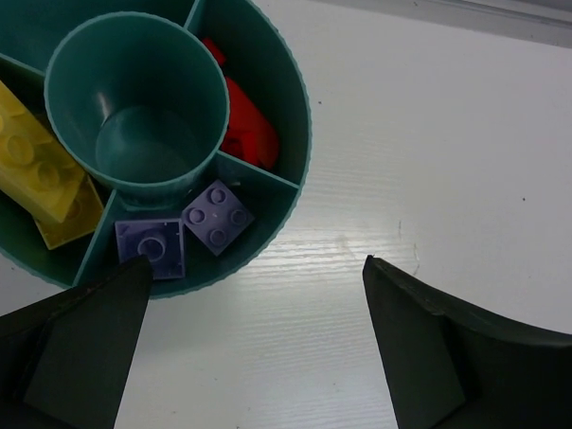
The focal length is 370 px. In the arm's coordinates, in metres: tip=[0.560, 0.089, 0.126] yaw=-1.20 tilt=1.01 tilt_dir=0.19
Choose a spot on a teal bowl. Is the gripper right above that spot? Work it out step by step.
Teal bowl: at (21, 48)
Spot straight below the gripper: (248, 266)
Error right in the picture ≈ -0.102 m
Error up in the picture ≈ 0.102 m
Picture right, in the arm's axes = (cos(yaw), sin(yaw)) = (cos(-1.20), sin(-1.20)) = (0.362, -0.932)
Picture up, in the arm's axes = (-sin(yaw), cos(yaw)) = (0.932, 0.362)
Move = error right · picture right + error up · picture up = -0.102 · (0.362, -0.932) + 0.102 · (0.932, 0.362) = (0.058, 0.132) m
Target = tip + move = (0.560, 0.089) + (0.058, 0.132) = (0.618, 0.221) m
Length of the move = √(0.058² + 0.132²) = 0.144 m
Lined up (within 0.02 m)? 0.144 ≥ 0.02, so no
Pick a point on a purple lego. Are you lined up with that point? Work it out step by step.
Purple lego: at (215, 217)
Spot straight below the gripper: (248, 266)
Error right in the picture ≈ -0.008 m
Error up in the picture ≈ 0.027 m
Picture right, in the arm's axes = (cos(yaw), sin(yaw)) = (cos(-1.20), sin(-1.20)) = (0.362, -0.932)
Picture up, in the arm's axes = (-sin(yaw), cos(yaw)) = (0.932, 0.362)
Move = error right · picture right + error up · picture up = -0.008 · (0.362, -0.932) + 0.027 · (0.932, 0.362) = (0.022, 0.017) m
Target = tip + move = (0.560, 0.089) + (0.022, 0.017) = (0.582, 0.106) m
Length of the move = √(0.022² + 0.017²) = 0.028 m
Lined up (within 0.02 m)? 0.028 ≥ 0.02, so no
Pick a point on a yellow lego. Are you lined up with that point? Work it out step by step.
Yellow lego: at (10, 149)
Spot straight below the gripper: (248, 266)
Error right in the picture ≈ -0.096 m
Error up in the picture ≈ 0.047 m
Picture right, in the arm's axes = (cos(yaw), sin(yaw)) = (cos(-1.20), sin(-1.20)) = (0.362, -0.932)
Picture up, in the arm's axes = (-sin(yaw), cos(yaw)) = (0.932, 0.362)
Move = error right · picture right + error up · picture up = -0.096 · (0.362, -0.932) + 0.047 · (0.932, 0.362) = (0.009, 0.106) m
Target = tip + move = (0.560, 0.089) + (0.009, 0.106) = (0.569, 0.195) m
Length of the move = √(0.009² + 0.106²) = 0.106 m
Lined up (within 0.02 m)? 0.106 ≥ 0.02, so no
